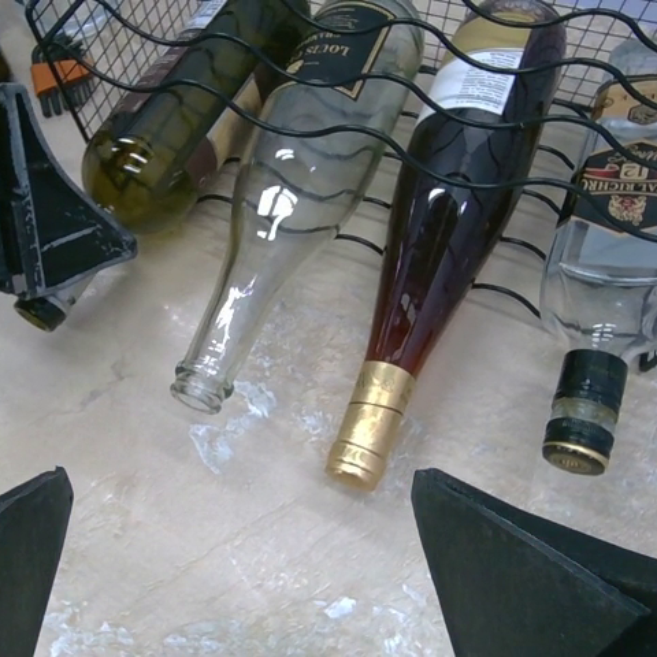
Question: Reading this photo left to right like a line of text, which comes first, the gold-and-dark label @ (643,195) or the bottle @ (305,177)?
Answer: the bottle

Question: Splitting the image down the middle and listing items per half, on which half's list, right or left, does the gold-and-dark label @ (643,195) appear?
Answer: right

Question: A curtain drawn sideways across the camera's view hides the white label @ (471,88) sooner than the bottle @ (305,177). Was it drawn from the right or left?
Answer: right

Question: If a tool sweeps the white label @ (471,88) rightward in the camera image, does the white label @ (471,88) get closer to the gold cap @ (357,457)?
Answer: no

